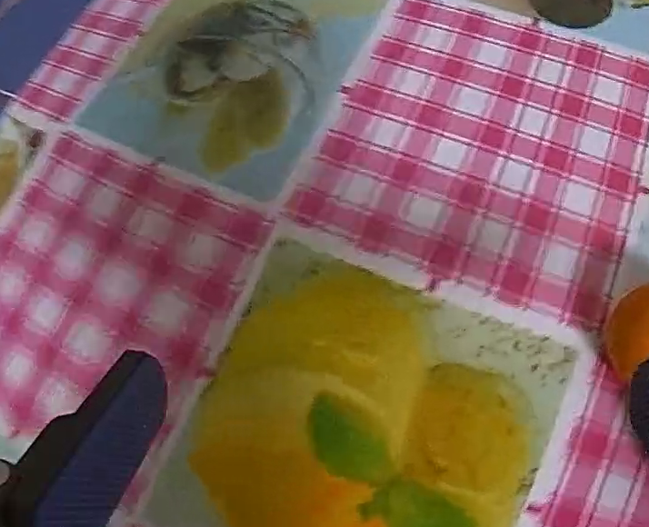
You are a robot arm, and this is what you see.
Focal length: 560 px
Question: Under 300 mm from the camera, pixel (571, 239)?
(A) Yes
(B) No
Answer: A

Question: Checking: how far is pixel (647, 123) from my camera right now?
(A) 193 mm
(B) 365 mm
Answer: A

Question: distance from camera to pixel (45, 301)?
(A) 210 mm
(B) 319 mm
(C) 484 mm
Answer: A

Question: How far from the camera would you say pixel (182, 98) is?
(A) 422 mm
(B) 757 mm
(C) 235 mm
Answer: C

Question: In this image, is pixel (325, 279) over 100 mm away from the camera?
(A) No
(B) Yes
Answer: B

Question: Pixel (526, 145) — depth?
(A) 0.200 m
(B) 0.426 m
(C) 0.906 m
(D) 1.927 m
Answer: A

